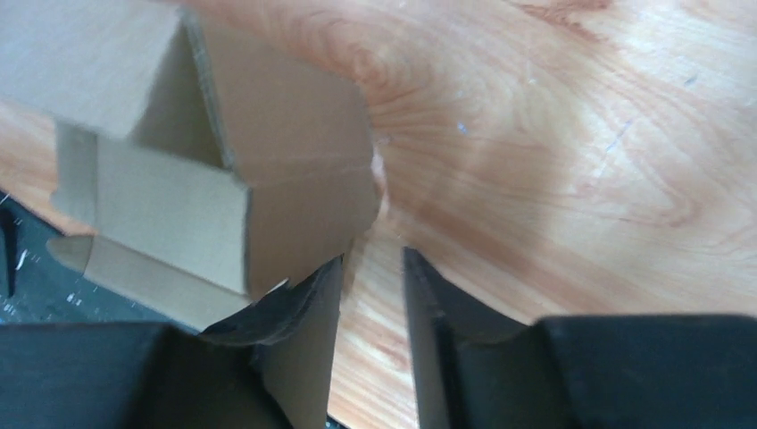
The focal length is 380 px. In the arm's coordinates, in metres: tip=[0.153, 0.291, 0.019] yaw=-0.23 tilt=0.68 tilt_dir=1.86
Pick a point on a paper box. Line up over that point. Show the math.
Paper box: at (119, 71)
Going straight down, the gripper lands at: (368, 249)
Offset right in the picture: about -0.010 m
Offset up in the picture: about 0.065 m
Picture right, in the arm's axes = (cos(yaw), sin(yaw)) = (cos(-0.23), sin(-0.23)) = (0.974, -0.228)
Picture up, in the arm's axes = (-sin(yaw), cos(yaw)) = (0.228, 0.974)
Move = offset right * picture right + offset up * picture up = -0.010 * (0.974, -0.228) + 0.065 * (0.228, 0.974) = (0.005, 0.066) m
Goal = tip + move = (0.153, 0.291) + (0.005, 0.066) = (0.158, 0.357) m
Distance to move = sqrt(0.005^2 + 0.066^2) = 0.066 m
Already lined up (within 0.02 m)? 0.066 >= 0.02, so no
